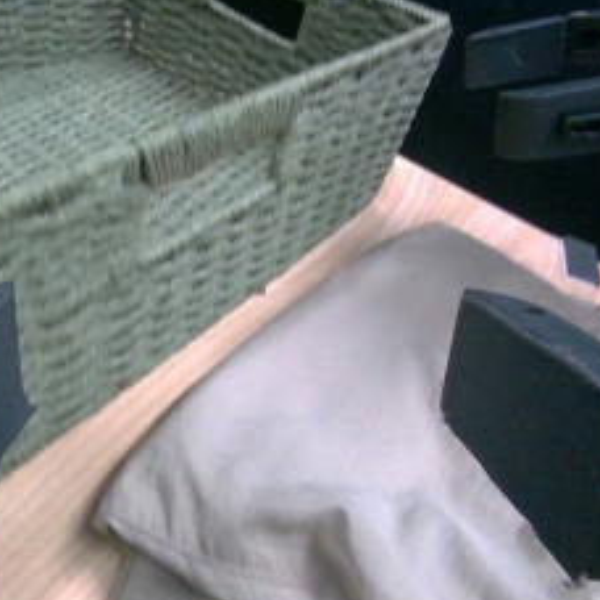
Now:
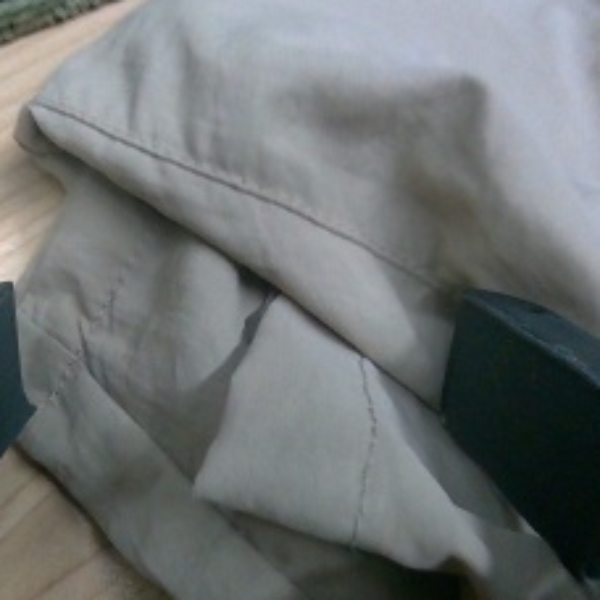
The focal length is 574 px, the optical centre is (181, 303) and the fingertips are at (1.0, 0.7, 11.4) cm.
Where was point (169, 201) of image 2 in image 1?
[195, 580]
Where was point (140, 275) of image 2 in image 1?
out of view
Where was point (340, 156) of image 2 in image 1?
[283, 543]
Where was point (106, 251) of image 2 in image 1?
out of view
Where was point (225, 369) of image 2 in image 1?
out of view
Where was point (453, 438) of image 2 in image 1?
out of view
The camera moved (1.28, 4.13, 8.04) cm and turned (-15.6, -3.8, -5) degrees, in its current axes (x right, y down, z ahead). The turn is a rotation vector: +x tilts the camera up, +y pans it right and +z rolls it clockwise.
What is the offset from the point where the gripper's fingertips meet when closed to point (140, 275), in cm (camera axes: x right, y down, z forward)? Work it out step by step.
Match in image 1: out of view, so can't triangulate
Depth by eye ~ 9.2 cm
Right of the camera = (x - centre x) * depth / focal length = (140 - 181) * 9.2 / 574 = -0.7 cm
Down from the camera = (y - centre y) * depth / focal length = (275 - 303) * 9.2 / 574 = -0.4 cm
Offset = (right, down, depth) - fingertips = (-0.7, -0.4, 9.2) - (1.0, 0.7, 11.4) = (-1.7, -1.1, -2.2) cm
Would the fingertips close on that exact spot? maybe
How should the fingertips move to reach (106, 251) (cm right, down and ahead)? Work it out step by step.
Match in image 1: out of view, so can't triangulate
Depth by eye ~ 9.4 cm
Right of the camera = (x - centre x) * depth / focal length = (106 - 181) * 9.4 / 574 = -1.2 cm
Down from the camera = (y - centre y) * depth / focal length = (251 - 303) * 9.4 / 574 = -0.9 cm
Offset = (right, down, depth) - fingertips = (-1.2, -0.9, 9.4) - (1.0, 0.7, 11.4) = (-2.2, -1.6, -2.0) cm
Would the fingertips close on that exact spot? no
